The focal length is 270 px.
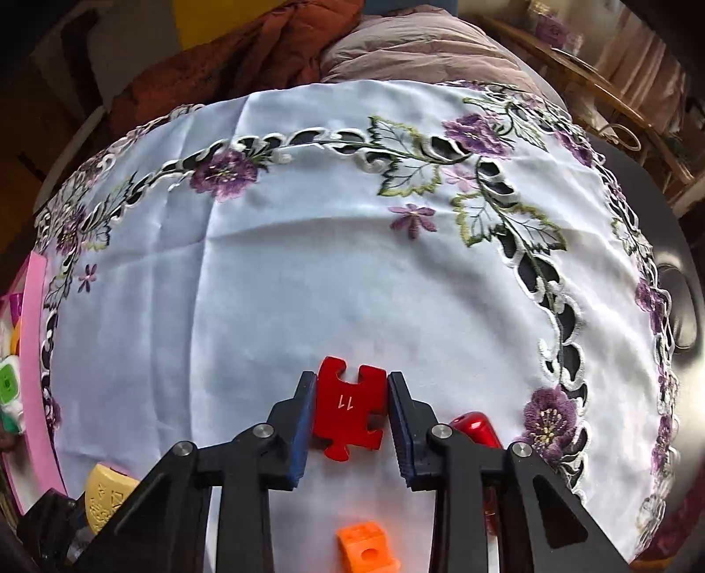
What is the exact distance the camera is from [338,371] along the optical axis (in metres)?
0.12

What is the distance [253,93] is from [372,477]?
345mm

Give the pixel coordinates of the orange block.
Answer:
(368, 547)

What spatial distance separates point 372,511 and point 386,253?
0.458ft

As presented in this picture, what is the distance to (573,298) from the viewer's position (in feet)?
0.45

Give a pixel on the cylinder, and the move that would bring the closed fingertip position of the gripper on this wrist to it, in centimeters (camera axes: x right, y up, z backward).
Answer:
[478,428], offset (5.5, -1.6, 2.8)

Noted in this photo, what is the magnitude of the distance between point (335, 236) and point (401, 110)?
148mm

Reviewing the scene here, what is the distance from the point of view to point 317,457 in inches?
4.64

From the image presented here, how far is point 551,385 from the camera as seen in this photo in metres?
0.12

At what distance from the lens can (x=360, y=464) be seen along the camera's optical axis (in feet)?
0.38

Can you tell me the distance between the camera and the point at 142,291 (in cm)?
14.6

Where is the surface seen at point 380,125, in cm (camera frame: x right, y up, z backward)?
(2.4, 14.8, -18.3)

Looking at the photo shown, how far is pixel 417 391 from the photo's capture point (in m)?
0.13

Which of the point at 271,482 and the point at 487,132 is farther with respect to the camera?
the point at 487,132

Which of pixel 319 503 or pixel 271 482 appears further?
pixel 319 503

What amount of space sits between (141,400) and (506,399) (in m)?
0.21

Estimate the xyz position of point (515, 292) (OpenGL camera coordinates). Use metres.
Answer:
(0.098, 0.009, -0.140)

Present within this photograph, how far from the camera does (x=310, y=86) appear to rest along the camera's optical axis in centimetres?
21.1

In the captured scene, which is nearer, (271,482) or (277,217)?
(271,482)
